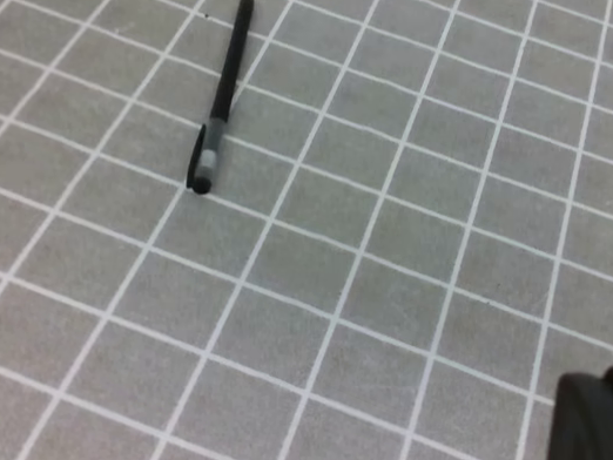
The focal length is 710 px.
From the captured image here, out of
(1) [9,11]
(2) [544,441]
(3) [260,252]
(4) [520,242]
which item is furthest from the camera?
(1) [9,11]

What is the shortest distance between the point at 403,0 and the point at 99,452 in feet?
1.071

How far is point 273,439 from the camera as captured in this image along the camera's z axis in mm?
303

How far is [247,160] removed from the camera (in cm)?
37.9

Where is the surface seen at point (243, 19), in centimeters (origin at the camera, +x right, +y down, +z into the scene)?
(-3.7, -12.4, 42.3)

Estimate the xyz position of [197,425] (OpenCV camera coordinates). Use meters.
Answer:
(-0.046, 0.083, 0.303)

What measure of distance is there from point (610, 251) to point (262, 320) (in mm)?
190

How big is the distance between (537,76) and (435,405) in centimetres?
22.7

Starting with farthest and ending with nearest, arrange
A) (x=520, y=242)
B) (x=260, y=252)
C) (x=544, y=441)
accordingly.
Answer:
(x=520, y=242) > (x=260, y=252) > (x=544, y=441)

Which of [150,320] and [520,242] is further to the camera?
[520,242]

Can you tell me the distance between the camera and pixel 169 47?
1.354 feet

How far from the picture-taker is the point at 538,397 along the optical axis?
33.0 cm

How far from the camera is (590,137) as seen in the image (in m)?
0.421

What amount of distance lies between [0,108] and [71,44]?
57 mm

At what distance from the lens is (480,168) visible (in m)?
0.398

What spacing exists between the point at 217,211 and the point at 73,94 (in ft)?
0.345

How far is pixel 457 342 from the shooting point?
33.9 centimetres

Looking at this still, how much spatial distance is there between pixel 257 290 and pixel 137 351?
0.061 m

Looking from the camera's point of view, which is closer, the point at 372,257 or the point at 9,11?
the point at 372,257

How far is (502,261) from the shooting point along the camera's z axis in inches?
14.45

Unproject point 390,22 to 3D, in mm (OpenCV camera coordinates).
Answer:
(53, -130, 449)

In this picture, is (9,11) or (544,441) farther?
(9,11)

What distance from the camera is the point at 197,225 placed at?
0.354m
